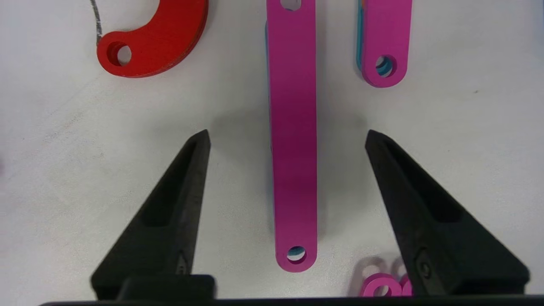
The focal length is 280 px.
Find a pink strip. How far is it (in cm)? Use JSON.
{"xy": [291, 24], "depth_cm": 11.3}
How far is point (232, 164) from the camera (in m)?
0.13
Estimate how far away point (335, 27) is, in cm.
12.6
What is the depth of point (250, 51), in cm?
12.6
